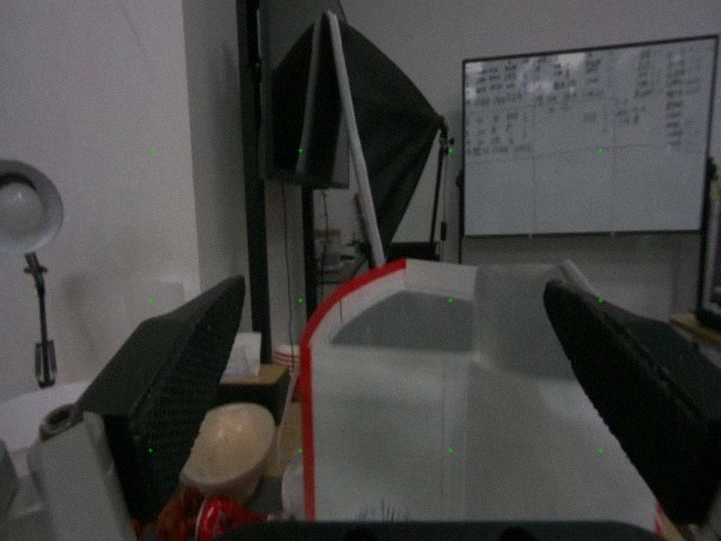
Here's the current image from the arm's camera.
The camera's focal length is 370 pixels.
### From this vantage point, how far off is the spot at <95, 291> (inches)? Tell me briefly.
34.3 inches from the camera.

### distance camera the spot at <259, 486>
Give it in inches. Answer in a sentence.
The spot at <259, 486> sits about 23.1 inches away.

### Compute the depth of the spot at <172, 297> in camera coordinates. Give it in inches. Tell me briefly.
Estimated at 31.1 inches.

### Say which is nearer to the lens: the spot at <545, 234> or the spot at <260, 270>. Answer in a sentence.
That's the spot at <260, 270>.

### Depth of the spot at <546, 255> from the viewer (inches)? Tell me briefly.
108.0 inches.

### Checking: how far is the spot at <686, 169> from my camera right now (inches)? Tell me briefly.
Looks like 88.6 inches.

